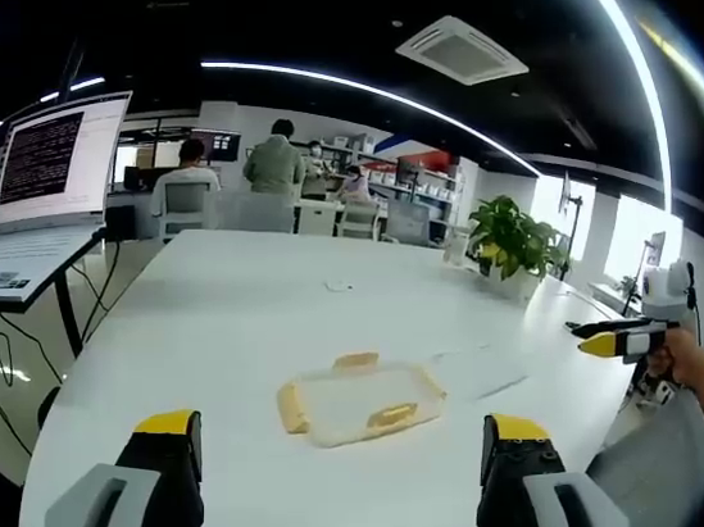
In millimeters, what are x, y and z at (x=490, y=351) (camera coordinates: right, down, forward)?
(263, 160, 443)

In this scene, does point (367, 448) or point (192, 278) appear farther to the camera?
point (192, 278)

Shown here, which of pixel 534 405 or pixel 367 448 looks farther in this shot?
pixel 534 405

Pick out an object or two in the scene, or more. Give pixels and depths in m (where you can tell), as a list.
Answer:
- laptop (18, 257)
- air vent (460, 50)
- big white desk (259, 319): 0.423 m
- bright screen (60, 157)

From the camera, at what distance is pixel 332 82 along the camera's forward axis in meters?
4.157

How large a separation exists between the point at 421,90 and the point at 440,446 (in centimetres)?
469.0

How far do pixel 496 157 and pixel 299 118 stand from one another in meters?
4.612

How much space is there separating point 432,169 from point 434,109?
1985mm

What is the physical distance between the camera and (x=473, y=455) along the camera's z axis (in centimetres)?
21.4

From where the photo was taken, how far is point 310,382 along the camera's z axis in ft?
0.991

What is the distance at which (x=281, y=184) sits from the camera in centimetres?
251.0

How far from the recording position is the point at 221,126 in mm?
4533

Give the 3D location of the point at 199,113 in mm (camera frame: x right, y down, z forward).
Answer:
(-3038, -3155, 4271)

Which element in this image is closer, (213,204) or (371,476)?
(371,476)

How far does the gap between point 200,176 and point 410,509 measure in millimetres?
2254

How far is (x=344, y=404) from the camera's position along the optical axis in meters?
0.276

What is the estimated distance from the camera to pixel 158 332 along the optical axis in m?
0.320

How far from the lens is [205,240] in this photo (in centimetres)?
85.9
